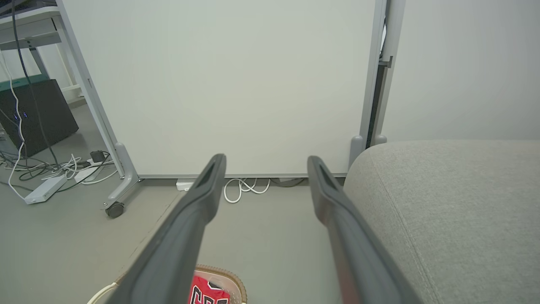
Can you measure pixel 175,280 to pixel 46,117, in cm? 228.9
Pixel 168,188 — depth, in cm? 95.1
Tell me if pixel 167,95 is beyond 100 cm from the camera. No.
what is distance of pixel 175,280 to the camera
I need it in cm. 5.6
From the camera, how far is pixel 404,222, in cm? 27.9
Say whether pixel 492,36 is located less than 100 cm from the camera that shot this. Yes.
